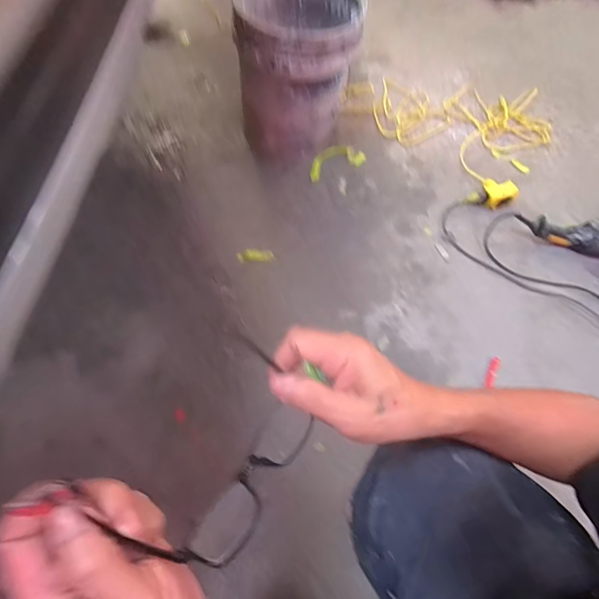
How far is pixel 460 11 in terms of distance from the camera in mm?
1568

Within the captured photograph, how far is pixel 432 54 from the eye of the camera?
1.43 meters

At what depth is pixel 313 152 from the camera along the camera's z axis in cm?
108.3

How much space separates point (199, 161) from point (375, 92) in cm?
59.7

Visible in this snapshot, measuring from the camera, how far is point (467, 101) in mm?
1295

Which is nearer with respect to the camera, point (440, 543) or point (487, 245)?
point (440, 543)

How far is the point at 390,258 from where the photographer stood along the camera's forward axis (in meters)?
0.97

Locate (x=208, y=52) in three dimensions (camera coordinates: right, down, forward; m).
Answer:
(-0.316, -0.840, 1.352)

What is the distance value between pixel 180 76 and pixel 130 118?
23.5cm

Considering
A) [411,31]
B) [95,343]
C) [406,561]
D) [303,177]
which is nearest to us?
[406,561]

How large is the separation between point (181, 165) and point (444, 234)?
700 mm

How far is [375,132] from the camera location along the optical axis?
3.851 ft

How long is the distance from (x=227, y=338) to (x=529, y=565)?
625 millimetres

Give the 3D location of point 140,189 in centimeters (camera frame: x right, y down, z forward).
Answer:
(-40.0, -27.3, 96.3)

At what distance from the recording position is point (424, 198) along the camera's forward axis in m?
1.07

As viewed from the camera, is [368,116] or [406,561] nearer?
[406,561]

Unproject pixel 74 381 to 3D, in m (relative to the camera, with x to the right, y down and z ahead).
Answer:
(-0.438, 0.159, 0.721)

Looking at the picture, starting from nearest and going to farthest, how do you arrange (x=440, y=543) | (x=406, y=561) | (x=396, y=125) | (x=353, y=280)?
1. (x=440, y=543)
2. (x=406, y=561)
3. (x=353, y=280)
4. (x=396, y=125)

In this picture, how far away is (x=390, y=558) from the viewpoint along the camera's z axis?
38.6 centimetres

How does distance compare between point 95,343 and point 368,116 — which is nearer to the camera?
point 95,343

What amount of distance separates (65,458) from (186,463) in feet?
0.73

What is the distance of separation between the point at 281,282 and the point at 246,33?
1.705 feet

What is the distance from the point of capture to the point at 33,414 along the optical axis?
0.69 meters
